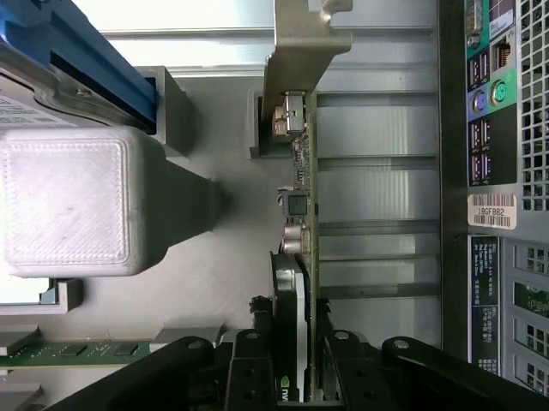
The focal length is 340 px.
Prompt: What is the distance between the camera and the tray at pixel 232,266, in mm?
Response: 203 millimeters.

Prompt: Which has the larger distance to the camera, the spot at pixel 191,22 or the spot at pixel 53,31?
Response: The spot at pixel 191,22.

Prompt: Depth of the spot at pixel 15,194 from the viewer, in mm?
Response: 62 millimeters.

Prompt: Estimate the distance that separates the tray at pixel 232,266 and the spot at pixel 15,194. I need it in mm.
Response: 148 millimeters.

Prompt: The spot at pixel 481,83 is how far from the spot at pixel 99,313, in mm?
Response: 253 millimeters.

Prompt: What's the z-distance of the spot at pixel 220,96 from the camera, in mm?
Response: 201 millimeters.

Prompt: Not the pixel distance, the real one: how far is the spot at pixel 465,175 from the spot at pixel 53,31, in mm?
Response: 198 millimeters.

Prompt: From the camera, how far is the spot at pixel 99,313, in mm?
Response: 202 millimeters.

